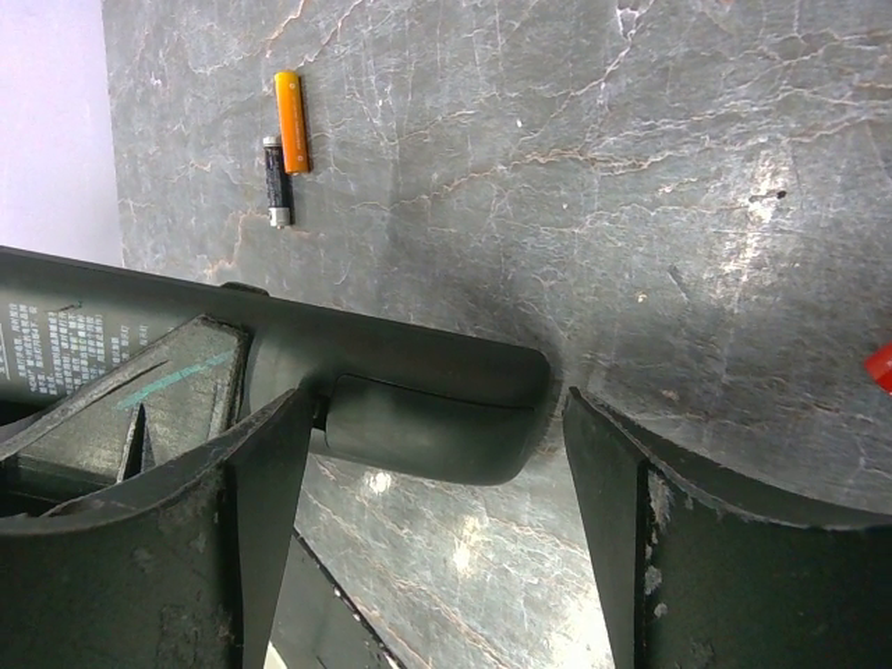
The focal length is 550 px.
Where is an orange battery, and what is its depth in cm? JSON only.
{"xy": [289, 101], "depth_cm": 23.8}
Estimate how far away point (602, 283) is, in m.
0.149
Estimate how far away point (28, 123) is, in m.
0.485
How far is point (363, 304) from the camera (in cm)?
23.5
